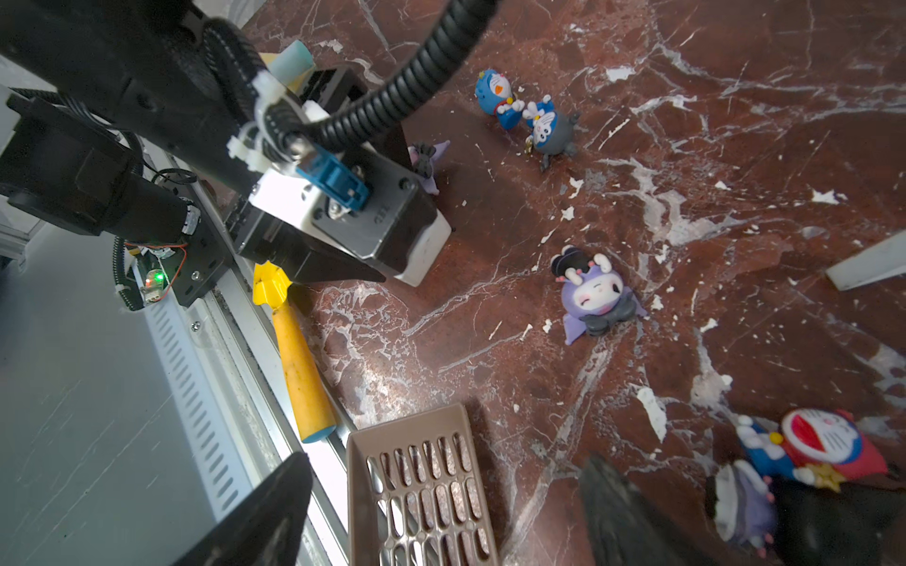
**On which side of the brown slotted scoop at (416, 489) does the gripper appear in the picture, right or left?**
right

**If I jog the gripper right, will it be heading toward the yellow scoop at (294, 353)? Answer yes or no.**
no

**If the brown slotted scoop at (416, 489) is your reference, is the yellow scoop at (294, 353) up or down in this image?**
up

